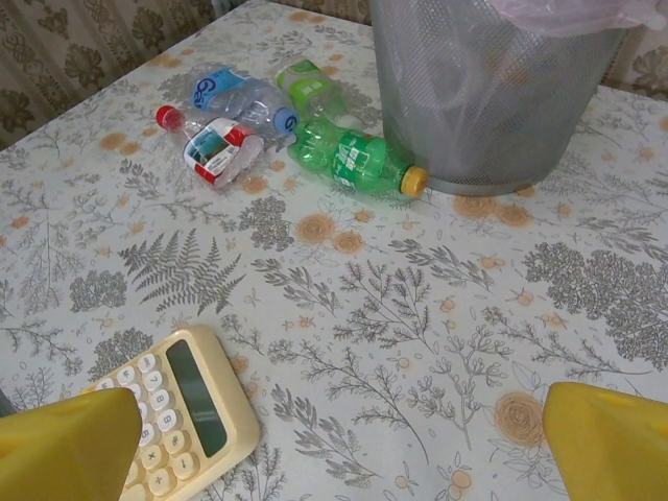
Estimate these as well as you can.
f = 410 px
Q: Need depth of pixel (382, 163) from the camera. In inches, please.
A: 16.6 inches
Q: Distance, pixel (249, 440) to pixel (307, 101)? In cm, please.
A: 38.0 centimeters
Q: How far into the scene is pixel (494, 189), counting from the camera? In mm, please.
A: 431 millimeters
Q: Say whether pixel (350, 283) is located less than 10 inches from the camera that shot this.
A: no
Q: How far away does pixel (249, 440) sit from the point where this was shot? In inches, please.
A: 12.0 inches
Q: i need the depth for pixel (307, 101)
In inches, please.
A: 19.6 inches
